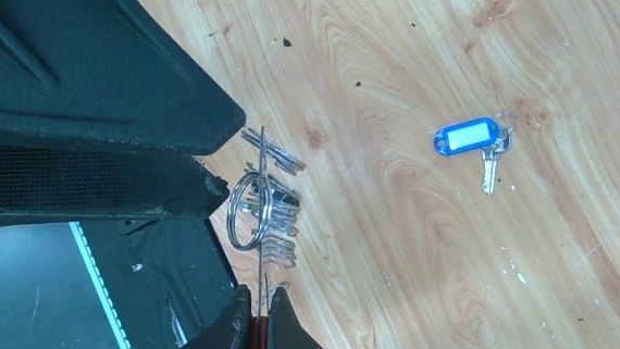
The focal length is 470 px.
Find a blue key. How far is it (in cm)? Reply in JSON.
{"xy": [470, 135], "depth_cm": 36.3}
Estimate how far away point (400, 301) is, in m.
0.380
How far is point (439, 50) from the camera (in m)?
0.374
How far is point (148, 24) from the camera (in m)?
0.093
